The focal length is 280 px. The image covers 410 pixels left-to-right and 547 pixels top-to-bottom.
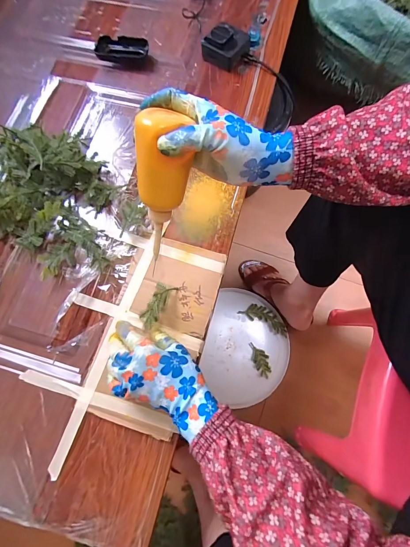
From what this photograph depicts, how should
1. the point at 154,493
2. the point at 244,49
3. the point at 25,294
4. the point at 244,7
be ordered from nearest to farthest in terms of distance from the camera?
the point at 154,493 → the point at 25,294 → the point at 244,49 → the point at 244,7

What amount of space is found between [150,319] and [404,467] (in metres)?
0.42

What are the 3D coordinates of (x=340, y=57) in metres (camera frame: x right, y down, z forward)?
(0.320, -0.508, 0.665)

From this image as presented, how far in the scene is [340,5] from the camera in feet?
1.95

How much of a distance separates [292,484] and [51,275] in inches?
17.39

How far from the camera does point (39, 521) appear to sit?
1.244ft

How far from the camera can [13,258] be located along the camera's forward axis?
0.49 m

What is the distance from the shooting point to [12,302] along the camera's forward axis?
467mm

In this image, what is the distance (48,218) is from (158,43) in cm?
45.4

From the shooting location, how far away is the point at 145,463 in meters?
0.40

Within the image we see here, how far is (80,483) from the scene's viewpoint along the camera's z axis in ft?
1.29

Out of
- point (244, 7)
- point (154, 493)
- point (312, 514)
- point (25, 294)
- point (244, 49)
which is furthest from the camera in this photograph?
point (244, 7)

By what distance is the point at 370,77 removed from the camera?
0.65 meters

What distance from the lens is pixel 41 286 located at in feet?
1.54

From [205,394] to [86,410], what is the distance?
0.20 m

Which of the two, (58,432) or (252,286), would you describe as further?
(252,286)

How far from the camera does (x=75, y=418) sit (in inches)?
16.28

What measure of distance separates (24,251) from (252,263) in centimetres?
55.1

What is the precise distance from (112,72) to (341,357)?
2.864 ft

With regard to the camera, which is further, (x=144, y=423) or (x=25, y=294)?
(x=25, y=294)

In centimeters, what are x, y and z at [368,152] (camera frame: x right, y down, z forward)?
(16.6, -12.3, 28.8)

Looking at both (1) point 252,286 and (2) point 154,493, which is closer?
(2) point 154,493

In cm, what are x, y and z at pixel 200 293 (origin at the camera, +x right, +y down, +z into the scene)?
(-0.7, 3.1, 45.3)
